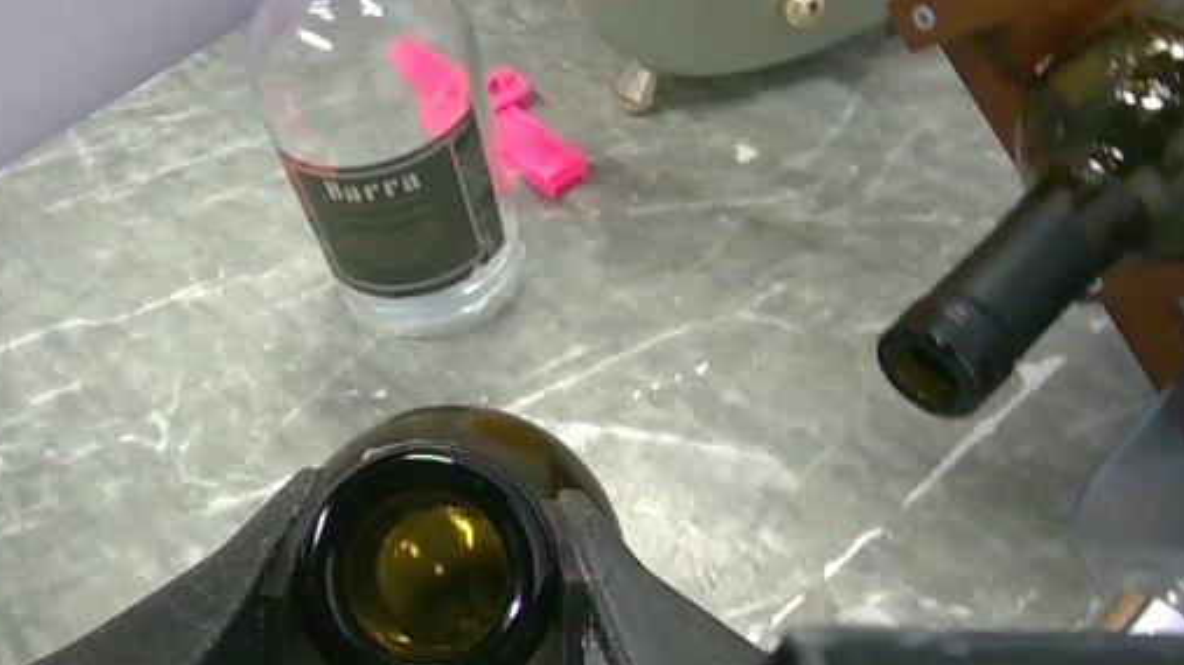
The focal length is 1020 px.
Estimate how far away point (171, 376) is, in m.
0.496
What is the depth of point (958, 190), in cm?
47.6
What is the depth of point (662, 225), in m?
0.495
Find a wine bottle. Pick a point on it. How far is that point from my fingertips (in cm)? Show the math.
Where the fingertips would meet: at (448, 512), depth ≈ 14.9 cm
Wine bottle: at (1180, 110), depth ≈ 26.0 cm
Forward = object depth − fingertip depth = 26.0 − 14.9 = 11.1 cm
Right of the fingertips ≈ 18.6 cm
Down from the fingertips ≈ -9.0 cm
Straight-line distance = √(forward² + right² + down²) = √(11.1² + 18.6² + (-9.0)²) = 23.5 cm
